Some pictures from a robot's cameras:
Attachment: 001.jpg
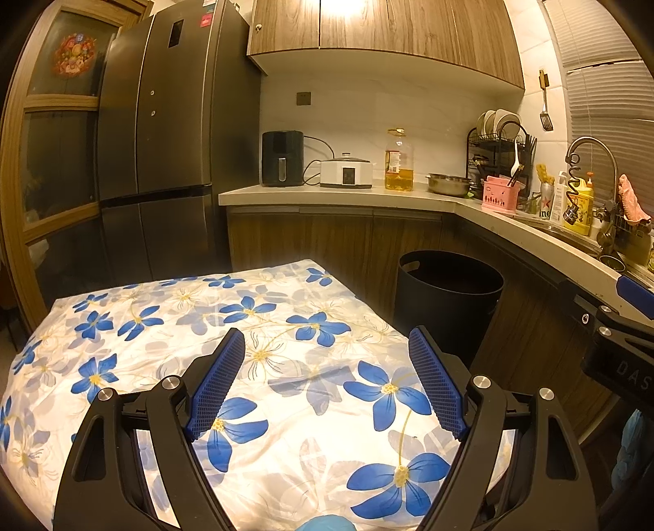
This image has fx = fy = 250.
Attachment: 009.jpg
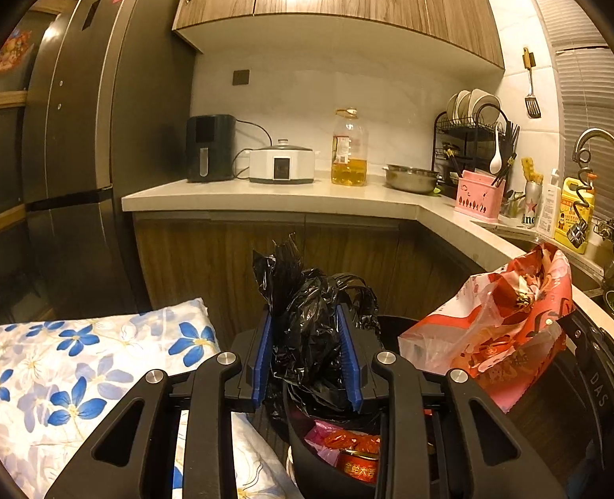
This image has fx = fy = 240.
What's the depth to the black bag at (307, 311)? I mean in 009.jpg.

about 0.109 m

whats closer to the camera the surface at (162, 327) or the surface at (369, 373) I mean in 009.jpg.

the surface at (369, 373)

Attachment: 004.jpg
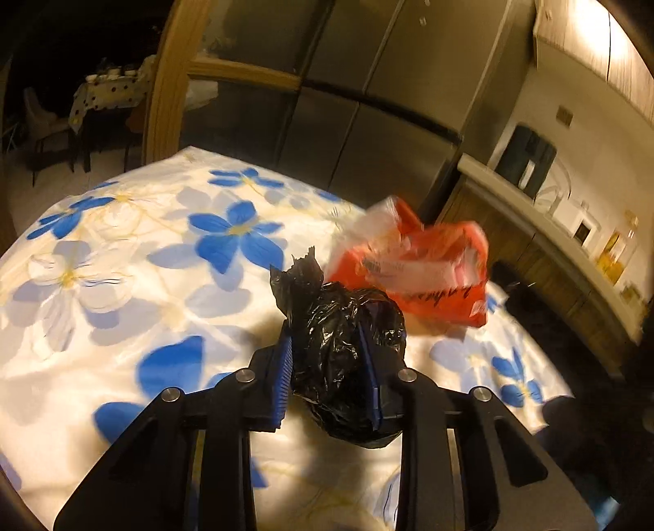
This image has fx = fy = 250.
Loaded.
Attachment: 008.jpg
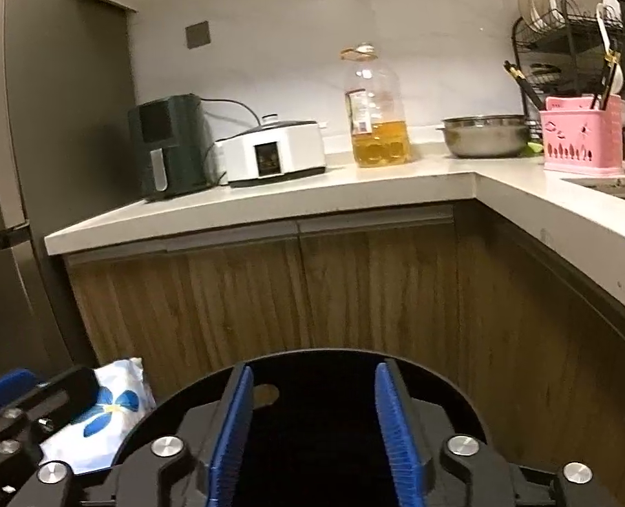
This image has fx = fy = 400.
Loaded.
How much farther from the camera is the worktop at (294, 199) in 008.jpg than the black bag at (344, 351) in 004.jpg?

0.618 m

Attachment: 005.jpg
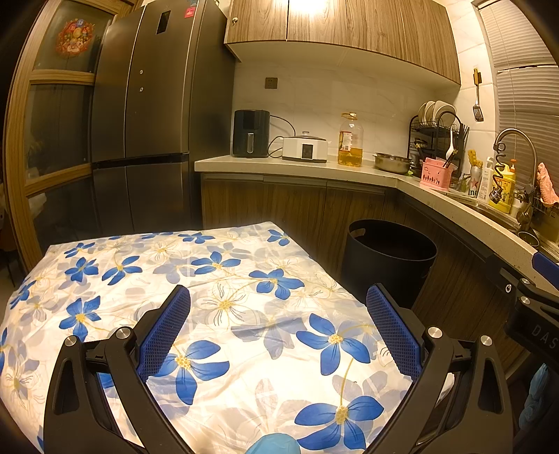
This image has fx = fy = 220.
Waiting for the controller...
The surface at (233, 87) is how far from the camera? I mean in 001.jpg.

about 0.891 m

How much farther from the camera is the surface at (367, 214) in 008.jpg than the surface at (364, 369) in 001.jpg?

0.409 m

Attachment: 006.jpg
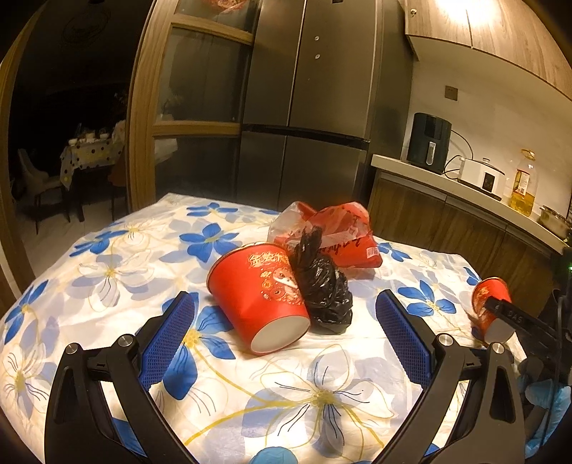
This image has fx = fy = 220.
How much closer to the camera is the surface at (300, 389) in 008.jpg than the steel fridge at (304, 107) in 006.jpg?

0.509 m

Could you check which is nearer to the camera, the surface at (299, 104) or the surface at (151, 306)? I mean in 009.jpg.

the surface at (151, 306)

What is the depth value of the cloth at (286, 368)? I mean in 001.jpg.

about 0.306 m

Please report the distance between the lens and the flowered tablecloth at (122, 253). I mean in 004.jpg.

about 0.145 m

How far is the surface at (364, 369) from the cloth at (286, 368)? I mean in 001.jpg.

about 0.100 m

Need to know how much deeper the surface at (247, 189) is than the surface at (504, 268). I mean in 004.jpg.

about 0.150 m

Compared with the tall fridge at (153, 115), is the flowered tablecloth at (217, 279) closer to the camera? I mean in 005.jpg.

yes

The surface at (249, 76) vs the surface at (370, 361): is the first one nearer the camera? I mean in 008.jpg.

no

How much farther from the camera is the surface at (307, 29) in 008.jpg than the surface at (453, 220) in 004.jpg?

0.359 m

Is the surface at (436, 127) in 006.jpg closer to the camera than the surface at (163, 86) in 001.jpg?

no

